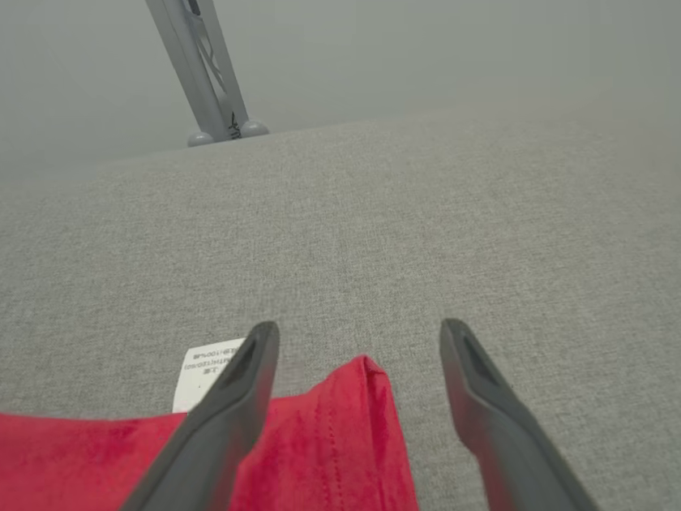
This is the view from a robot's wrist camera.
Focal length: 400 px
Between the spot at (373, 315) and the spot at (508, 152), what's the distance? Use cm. 15.4 cm
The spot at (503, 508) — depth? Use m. 0.064 m
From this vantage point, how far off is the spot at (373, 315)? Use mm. 171 mm
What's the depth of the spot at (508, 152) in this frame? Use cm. 25.3 cm
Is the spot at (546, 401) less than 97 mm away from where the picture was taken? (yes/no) no
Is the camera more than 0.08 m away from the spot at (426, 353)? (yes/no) yes
